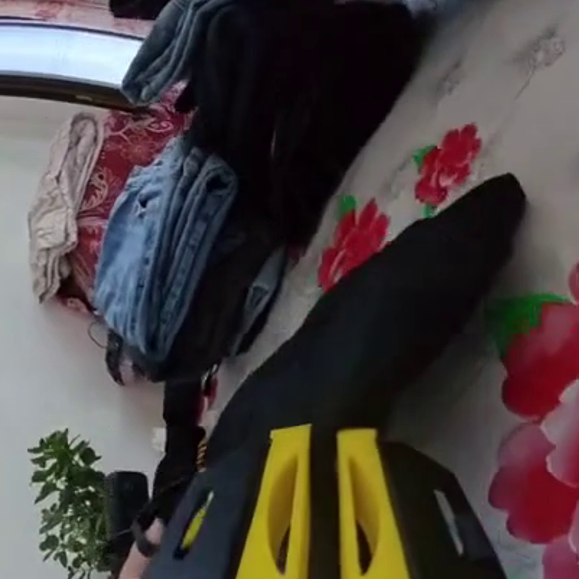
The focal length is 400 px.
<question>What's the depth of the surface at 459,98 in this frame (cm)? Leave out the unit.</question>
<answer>36.1</answer>
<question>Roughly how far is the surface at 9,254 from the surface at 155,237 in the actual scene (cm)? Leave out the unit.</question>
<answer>125.1</answer>
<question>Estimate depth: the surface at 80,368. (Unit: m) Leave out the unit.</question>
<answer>1.405</answer>
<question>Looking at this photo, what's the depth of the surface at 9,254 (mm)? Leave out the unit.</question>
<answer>1454</answer>
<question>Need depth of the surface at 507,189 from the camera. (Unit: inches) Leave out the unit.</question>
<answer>9.6</answer>
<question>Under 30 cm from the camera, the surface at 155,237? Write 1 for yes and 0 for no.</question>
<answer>0</answer>
